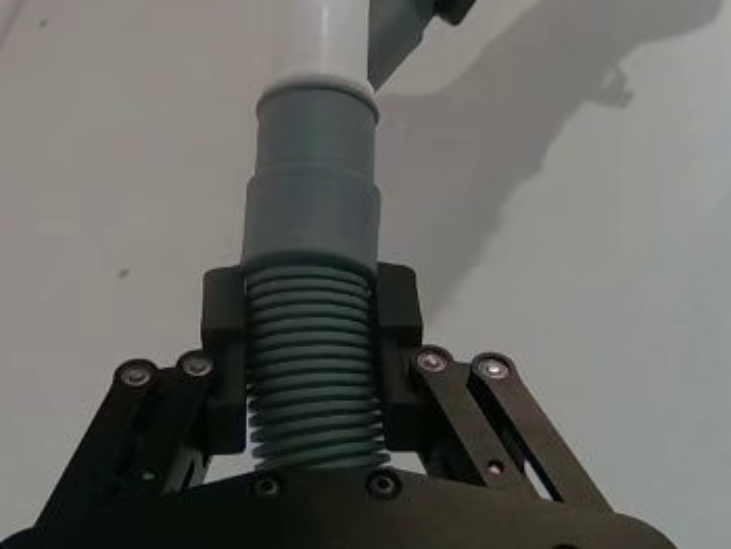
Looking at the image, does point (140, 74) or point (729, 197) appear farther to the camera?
point (140, 74)

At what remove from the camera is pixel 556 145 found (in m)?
0.396

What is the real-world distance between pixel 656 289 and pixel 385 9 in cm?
15.6

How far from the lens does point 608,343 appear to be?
0.330 m

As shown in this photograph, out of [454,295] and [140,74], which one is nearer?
[454,295]

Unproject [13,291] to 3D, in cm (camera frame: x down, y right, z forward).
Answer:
(0.9, -18.0, 40.6)

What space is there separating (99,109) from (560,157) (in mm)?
281

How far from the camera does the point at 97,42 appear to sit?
540mm

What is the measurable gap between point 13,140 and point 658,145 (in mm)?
372

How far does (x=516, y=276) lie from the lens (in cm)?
35.7

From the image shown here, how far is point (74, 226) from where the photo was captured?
0.426 meters

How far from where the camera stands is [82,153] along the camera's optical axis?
468 mm

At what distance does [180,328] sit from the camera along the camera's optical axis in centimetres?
37.0

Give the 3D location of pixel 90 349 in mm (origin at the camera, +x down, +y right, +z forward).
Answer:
(35, -126, 372)

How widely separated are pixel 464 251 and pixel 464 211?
2.3 centimetres

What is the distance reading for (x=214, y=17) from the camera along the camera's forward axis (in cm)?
52.8

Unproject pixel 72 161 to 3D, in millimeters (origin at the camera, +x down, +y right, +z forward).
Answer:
(-66, -173, 466)

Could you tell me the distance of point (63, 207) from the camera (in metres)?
0.438

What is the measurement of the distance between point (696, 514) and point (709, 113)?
0.608ft

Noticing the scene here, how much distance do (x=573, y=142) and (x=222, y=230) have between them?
17.3 centimetres
